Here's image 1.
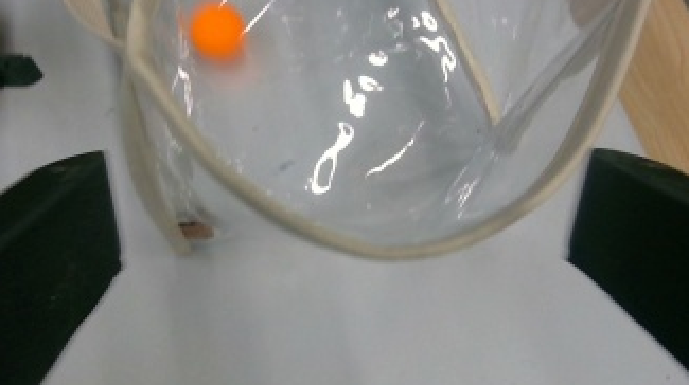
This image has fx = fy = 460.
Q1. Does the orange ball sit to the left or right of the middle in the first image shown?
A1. left

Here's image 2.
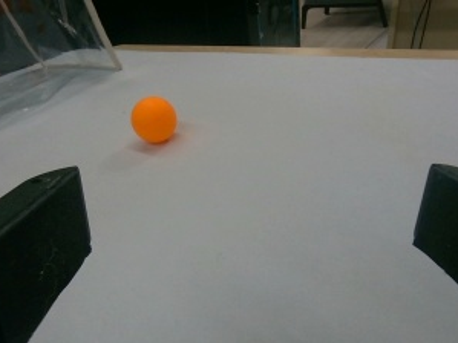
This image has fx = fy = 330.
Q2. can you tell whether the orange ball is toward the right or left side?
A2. left

